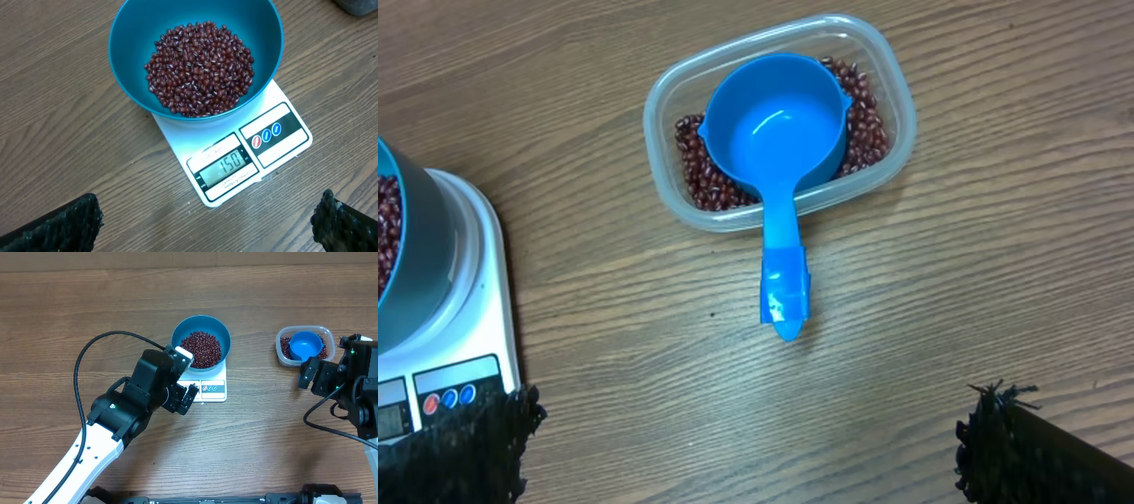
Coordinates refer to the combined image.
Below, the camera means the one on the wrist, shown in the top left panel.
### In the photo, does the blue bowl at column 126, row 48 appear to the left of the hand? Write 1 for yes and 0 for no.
1

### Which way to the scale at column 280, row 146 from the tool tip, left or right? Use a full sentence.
From the hand's current position, the scale at column 280, row 146 is to the right.

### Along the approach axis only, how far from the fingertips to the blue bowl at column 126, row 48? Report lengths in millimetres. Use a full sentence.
Depth-wise, along the approach, the blue bowl at column 126, row 48 lies in front of the fingers by 182 millimetres.

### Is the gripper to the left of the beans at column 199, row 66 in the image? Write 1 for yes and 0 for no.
0

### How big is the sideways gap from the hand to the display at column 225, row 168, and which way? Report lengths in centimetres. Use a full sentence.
Seen from the wrist camera, the display at column 225, row 168 is offset from the fingertips by 1.6 centimetres to the right.

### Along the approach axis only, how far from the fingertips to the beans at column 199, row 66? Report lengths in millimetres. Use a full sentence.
Only counting the approach direction, the beans at column 199, row 66 is forward of the fingertip plane by 187 millimetres.

